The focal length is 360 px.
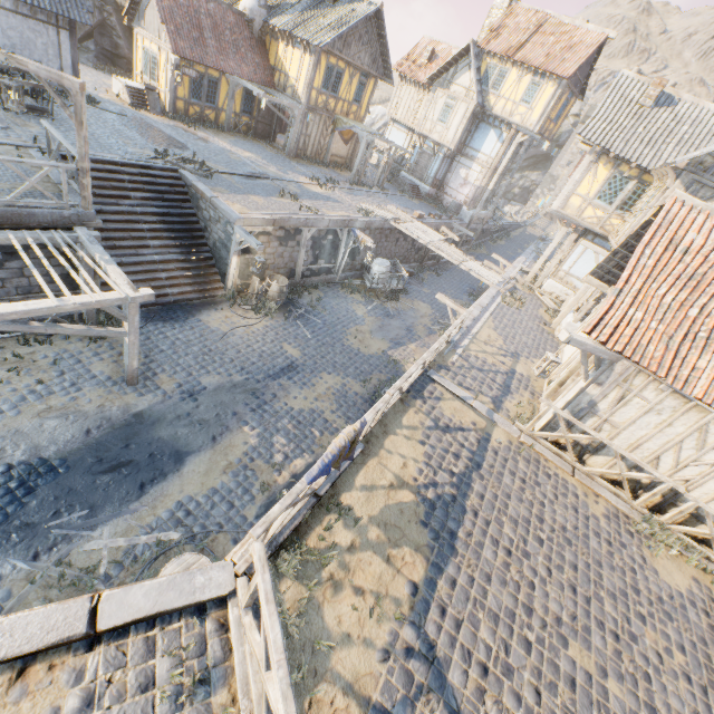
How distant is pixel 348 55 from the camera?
69.9ft

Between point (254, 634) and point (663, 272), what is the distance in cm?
1028

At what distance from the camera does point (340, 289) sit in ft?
62.1

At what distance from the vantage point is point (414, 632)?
486 centimetres

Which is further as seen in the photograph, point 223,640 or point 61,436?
point 61,436

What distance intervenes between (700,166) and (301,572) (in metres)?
17.0

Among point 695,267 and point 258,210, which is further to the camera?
point 258,210

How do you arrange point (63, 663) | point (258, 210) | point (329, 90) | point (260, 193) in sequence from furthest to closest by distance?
point (329, 90), point (260, 193), point (258, 210), point (63, 663)

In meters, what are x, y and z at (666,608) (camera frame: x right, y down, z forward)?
(5.84, 4.75, 6.74)

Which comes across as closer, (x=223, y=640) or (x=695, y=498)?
(x=223, y=640)

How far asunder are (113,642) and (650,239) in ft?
39.0

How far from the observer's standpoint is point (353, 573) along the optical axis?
5133mm

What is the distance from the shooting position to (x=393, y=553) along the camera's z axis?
5.58 metres

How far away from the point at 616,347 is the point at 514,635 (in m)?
5.94

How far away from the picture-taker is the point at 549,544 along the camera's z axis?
686 cm

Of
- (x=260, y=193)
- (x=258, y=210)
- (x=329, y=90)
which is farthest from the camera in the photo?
(x=329, y=90)

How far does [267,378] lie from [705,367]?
37.1ft

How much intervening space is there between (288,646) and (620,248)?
12.7 m

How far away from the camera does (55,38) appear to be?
14898mm

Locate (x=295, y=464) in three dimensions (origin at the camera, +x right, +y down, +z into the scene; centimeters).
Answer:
(-173, 301, 998)

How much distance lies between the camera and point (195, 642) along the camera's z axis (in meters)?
3.82

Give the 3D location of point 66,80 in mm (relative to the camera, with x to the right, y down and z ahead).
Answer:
(-6446, -6124, 7918)

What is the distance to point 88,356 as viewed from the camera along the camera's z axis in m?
10.2
